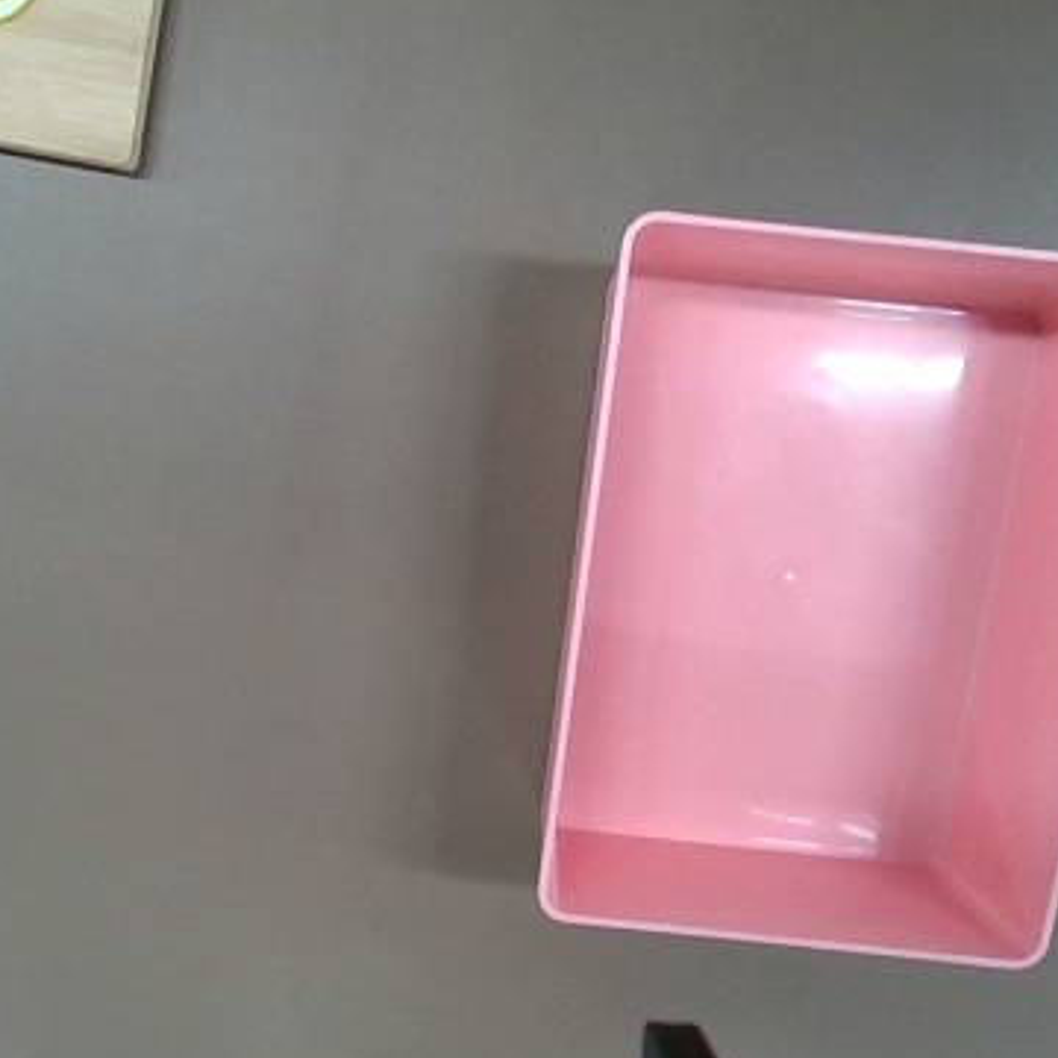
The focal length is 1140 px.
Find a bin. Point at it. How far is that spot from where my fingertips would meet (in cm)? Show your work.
Where the fingertips would meet: at (320, 1045), depth ~ 16.4 cm
Bin: at (859, 583), depth ~ 59.9 cm
Ahead = object depth - fingertip depth = 59.9 - 16.4 = 43.5 cm
Right of the fingertips ~ 25.6 cm
Down from the fingertips ~ -8.5 cm
Total distance = sqrt(ahead**2 + right**2 + down**2) = sqrt(43.5**2 + 25.6**2 + (-8.5)**2) = 51.2 cm
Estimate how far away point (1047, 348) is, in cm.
57.0
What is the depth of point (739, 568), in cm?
60.0
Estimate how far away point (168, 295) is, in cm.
58.9
